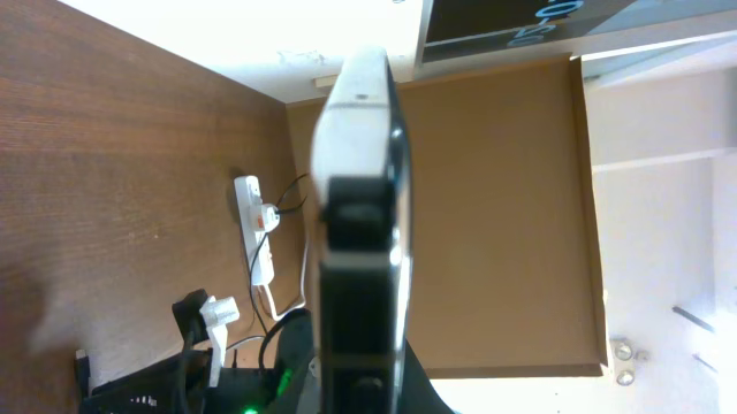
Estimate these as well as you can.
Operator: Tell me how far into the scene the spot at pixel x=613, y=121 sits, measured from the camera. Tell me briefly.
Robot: Close to 2.456 m.
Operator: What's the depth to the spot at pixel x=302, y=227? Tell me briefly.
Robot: Somewhere near 1.058 m.
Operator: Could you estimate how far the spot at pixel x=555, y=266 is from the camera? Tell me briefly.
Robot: It's roughly 1.002 m from the lens.
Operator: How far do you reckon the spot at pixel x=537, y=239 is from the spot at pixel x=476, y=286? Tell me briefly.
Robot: Roughly 0.208 m.
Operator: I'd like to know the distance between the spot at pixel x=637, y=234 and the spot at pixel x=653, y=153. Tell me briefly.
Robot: 0.576 m
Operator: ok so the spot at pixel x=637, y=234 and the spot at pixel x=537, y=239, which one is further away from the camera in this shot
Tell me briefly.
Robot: It would be the spot at pixel x=637, y=234.
